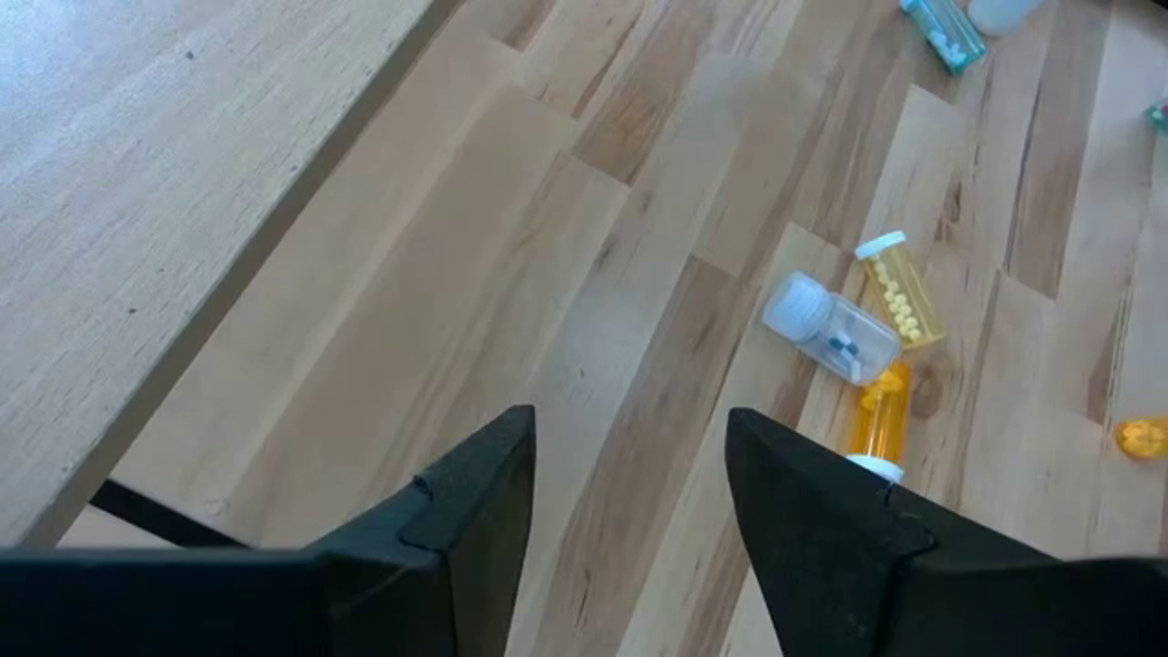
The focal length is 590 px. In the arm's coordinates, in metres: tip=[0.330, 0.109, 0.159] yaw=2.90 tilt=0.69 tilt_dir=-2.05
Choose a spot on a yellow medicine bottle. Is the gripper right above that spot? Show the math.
Yellow medicine bottle: pixel (886, 256)
Where the gripper would land: (539, 491)
Gap right in the image: about 0.187 m
Gap up in the image: about 0.127 m
Image right, in the arm's axes = (cos(yaw), sin(yaw)) = (cos(2.90), sin(2.90)) = (-0.971, 0.239)
Image up, in the arm's axes = (-sin(yaw), cos(yaw)) = (-0.239, -0.971)
Move = gap right * image right + gap up * image up = 0.187 * (-0.971, 0.239) + 0.127 * (-0.239, -0.971) = (-0.212, -0.079) m
New position = tip + move = (0.330, 0.109) + (-0.212, -0.079) = (0.118, 0.030) m
Distance to move = sqrt((-0.212)^2 + (-0.079)^2) = 0.226 m
Lined up (within 0.02 m)? 0.226 >= 0.02, so no
